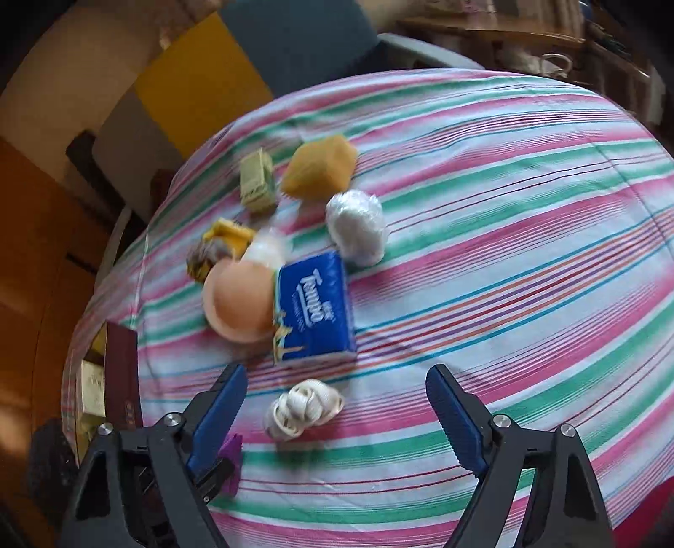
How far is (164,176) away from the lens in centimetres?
71.0

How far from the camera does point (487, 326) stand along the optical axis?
14.5 centimetres

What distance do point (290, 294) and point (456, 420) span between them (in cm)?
13.5

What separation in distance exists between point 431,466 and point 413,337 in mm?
85

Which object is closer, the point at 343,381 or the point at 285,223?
the point at 343,381

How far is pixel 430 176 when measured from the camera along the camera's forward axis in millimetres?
205

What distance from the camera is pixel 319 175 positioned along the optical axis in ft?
0.700

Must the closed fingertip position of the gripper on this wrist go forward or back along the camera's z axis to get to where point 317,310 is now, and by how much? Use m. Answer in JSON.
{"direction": "forward", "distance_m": 0.038}

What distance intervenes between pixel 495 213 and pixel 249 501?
302 millimetres

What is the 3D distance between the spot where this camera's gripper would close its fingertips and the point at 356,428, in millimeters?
55

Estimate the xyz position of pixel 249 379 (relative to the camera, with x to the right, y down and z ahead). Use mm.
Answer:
(-70, 69, 198)

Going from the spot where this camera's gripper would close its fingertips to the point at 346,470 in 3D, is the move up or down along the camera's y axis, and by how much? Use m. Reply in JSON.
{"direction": "down", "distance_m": 0.077}

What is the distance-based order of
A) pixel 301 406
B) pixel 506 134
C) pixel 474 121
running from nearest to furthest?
pixel 301 406 → pixel 506 134 → pixel 474 121

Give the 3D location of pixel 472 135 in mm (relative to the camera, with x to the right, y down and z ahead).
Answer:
(141, -165, 204)

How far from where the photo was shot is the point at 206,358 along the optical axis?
226mm

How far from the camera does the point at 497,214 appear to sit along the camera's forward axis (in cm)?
16.8

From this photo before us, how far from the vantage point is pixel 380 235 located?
181 millimetres

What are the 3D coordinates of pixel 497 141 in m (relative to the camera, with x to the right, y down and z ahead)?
(0.165, -0.156, 0.191)

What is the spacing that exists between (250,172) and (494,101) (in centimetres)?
31.8

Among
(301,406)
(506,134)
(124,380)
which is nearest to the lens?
(301,406)

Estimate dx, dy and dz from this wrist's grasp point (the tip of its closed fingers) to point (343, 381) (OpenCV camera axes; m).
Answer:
(0.004, 0.022, 0.040)

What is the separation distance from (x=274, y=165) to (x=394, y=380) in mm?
276

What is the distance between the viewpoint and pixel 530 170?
166 mm

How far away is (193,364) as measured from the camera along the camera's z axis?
230mm

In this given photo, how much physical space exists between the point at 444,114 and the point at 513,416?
30.5 cm

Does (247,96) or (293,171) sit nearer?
(293,171)

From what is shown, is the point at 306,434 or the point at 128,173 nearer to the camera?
the point at 306,434
